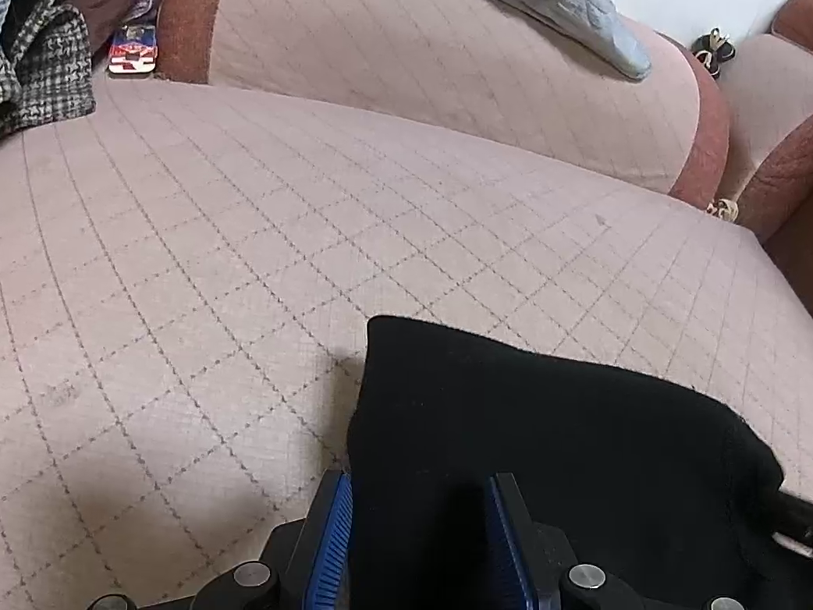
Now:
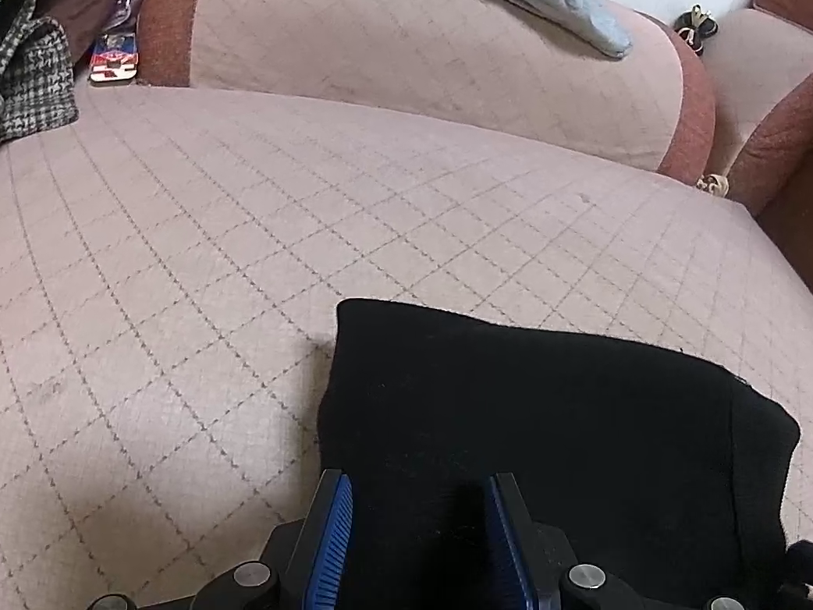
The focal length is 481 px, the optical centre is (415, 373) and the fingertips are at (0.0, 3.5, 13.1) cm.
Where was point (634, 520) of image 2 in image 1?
[648, 550]
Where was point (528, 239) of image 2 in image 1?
[545, 260]
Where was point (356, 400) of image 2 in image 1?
[380, 418]
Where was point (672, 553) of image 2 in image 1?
[682, 582]
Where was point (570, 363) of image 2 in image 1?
[582, 389]
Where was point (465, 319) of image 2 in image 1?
[482, 340]
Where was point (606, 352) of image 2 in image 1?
[616, 381]
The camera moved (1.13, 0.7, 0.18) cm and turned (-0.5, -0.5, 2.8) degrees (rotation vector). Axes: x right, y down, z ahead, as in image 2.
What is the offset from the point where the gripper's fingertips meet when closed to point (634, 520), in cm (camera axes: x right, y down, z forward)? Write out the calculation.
Same point in image 1: (648, 550)
Lens distortion: too large to triangulate
Estimated depth ≈ 14.3 cm
Right of the camera ≈ 7.3 cm
Down from the camera ≈ 4.9 cm
From the fingertips = (right, down, depth) - fingertips = (7.3, 4.9, 14.3) - (0.0, 3.5, 13.1) = (7.3, 1.4, 1.2) cm
Between the fingers? no
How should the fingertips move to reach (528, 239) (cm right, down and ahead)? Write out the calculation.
Same point in image 1: (545, 260)
Lens distortion: small
With the camera's turn undone = (545, 260) rotated by (0.5, 0.5, -2.8) degrees = (544, 249)
Shift in x = 544 - 528 = 16 px
Pixels from centre = 544 - 415 = 129 px
Depth = (focal length * move right - pixels from centre * move ahead) / shift = (481 * 1.13 - 129 * 0.18) / 16 = (543.53 - 23.22) / 16 = 520.31 / 16 = 32.5 cm
Right of the camera ≈ 8.0 cm
Down from the camera ≈ -9.6 cm
From the fingertips = (right, down, depth) - fingertips = (8.0, -9.6, 32.5) - (0.0, 3.5, 13.1) = (8.0, -13.1, 19.4) cm
Between the fingers? no
